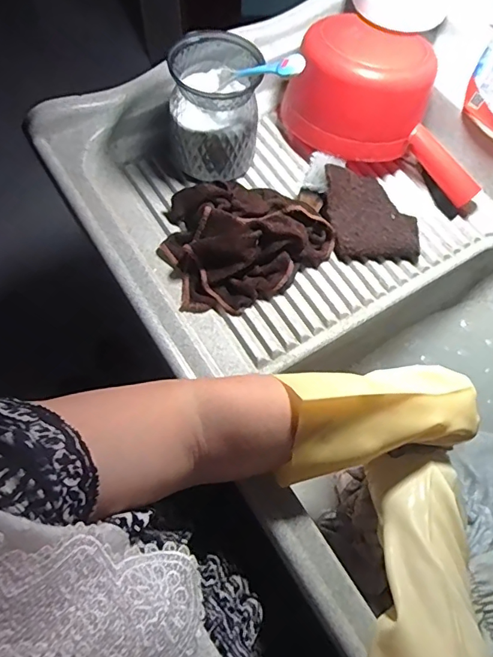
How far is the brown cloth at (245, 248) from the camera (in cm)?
52.0
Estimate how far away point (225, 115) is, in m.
0.488
